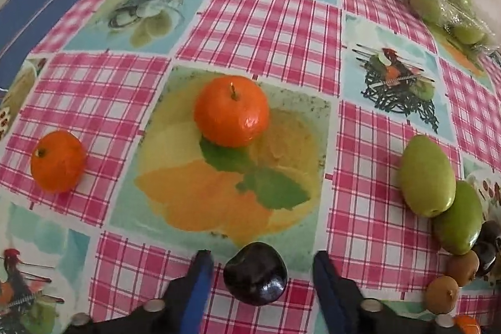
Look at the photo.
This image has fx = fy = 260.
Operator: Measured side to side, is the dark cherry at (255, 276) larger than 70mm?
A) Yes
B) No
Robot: B
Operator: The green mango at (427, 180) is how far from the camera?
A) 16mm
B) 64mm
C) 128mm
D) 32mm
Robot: C
